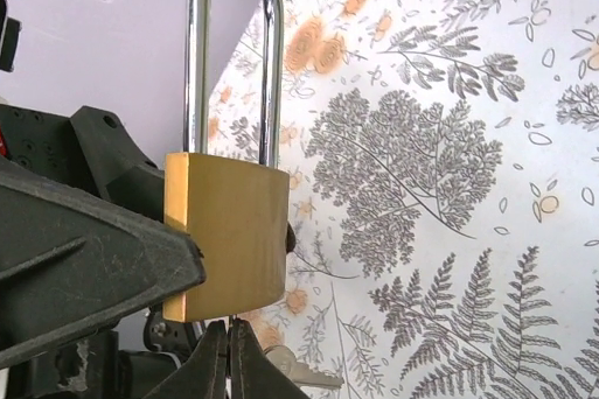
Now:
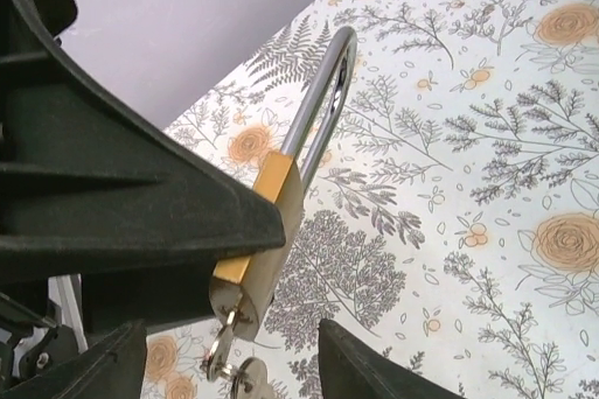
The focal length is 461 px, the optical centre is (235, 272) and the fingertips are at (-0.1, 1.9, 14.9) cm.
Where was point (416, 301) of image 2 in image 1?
[519, 177]
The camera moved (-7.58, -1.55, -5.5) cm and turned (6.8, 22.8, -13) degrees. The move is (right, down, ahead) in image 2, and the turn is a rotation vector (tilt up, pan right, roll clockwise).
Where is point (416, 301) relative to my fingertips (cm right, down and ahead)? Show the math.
Match in image 1: (519, 177)
Lens distortion: small
Without the rotation = (519, 177) rotated by (-6.8, -22.8, 13) degrees = (312, 280)
Parallax in x = 312 − 416 = -104 px
Pixels from centre = 312 − 235 = 77 px
Depth = (focal length × move right − pixels from centre × move ahead) ÷ parallax = (461 × (-7.58) − 77 × (-5.5)) ÷ (-104) = (-3494.38 − (-423.5)) ÷ (-104) = -3070.88 ÷ (-104) = 29.5 cm
Right of the camera = (x − centre x) × depth ÷ focal length = (416 − 235) × 29.5 ÷ 461 = 11.6 cm
Down from the camera = (y − centre y) × depth ÷ focal length = (301 − 272) × 29.5 ÷ 461 = 1.9 cm
Offset = (right, down, depth) − fingertips = (11.6, 1.9, 29.5) − (-0.1, 1.9, 14.9) = (11.7, 0.0, 14.6) cm
Between the fingers? no
